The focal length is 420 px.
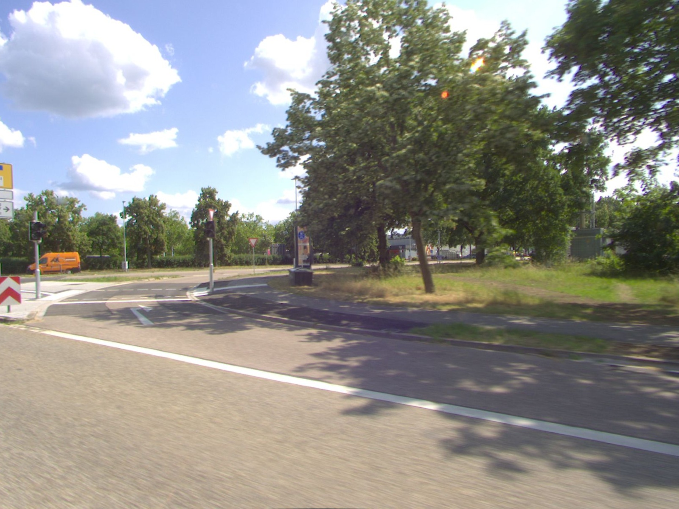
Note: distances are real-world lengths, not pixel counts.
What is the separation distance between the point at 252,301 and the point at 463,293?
771 cm

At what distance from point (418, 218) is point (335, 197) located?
3712mm

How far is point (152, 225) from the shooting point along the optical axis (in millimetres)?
57207

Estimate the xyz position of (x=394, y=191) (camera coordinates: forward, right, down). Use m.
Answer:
(12.99, 1.66, -1.85)

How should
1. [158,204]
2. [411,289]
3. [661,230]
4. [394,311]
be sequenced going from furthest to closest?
[158,204], [661,230], [411,289], [394,311]

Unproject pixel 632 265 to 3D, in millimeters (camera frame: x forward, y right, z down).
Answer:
(27422, 18551, 674)

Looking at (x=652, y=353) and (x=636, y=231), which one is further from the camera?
(x=636, y=231)

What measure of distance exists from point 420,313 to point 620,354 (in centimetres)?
491

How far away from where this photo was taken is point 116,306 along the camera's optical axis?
45.2ft

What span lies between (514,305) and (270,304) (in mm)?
7326

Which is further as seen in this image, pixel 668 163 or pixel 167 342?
pixel 668 163

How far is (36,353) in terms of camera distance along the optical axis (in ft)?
21.9

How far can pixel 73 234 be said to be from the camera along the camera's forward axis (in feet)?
158

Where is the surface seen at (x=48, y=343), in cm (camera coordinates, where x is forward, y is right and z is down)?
(740, -538, 158)

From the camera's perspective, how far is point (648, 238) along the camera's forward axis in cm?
2606

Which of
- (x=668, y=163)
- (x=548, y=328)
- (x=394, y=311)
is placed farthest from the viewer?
(x=668, y=163)

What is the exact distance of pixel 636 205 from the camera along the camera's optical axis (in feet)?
91.2

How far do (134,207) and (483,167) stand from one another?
169 feet

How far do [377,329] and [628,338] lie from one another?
4.79 metres

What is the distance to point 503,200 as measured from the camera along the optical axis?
104ft

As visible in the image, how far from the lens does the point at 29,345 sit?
23.9 feet

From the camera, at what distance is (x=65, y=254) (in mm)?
44060

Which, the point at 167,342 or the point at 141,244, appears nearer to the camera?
the point at 167,342
